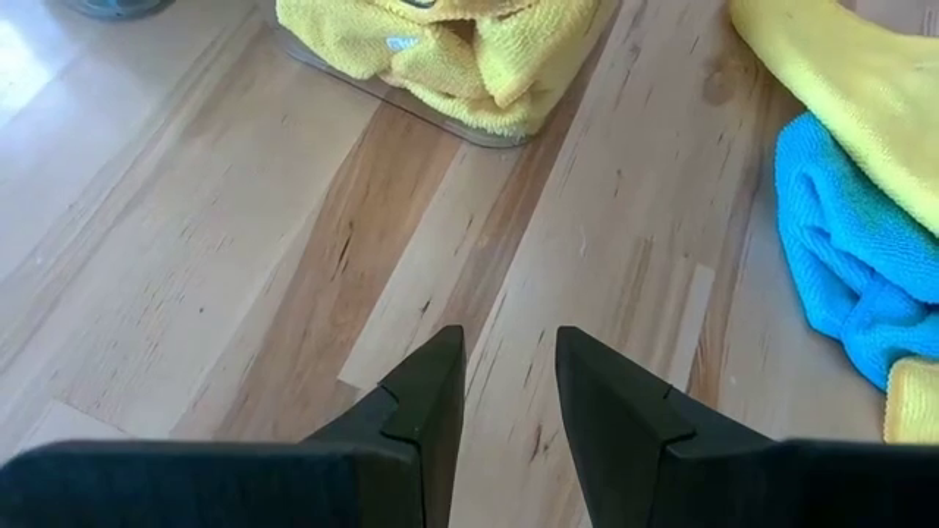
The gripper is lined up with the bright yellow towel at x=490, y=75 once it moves 0.4 centimetres to the left and 6.3 centimetres up.
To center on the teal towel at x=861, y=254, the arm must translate right.
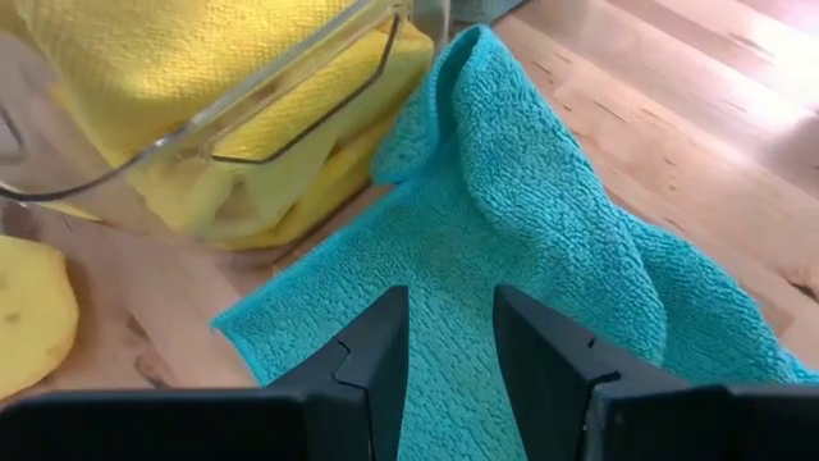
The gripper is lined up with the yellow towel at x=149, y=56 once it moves 8.4 centimetres to the left and 6.1 centimetres up.
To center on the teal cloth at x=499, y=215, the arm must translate right.
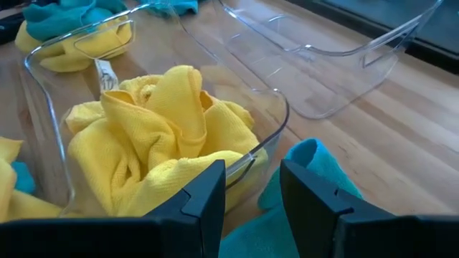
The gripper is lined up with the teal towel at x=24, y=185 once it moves 24.0 centimetres to the left and 9.0 centimetres down.
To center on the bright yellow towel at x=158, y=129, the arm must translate left.
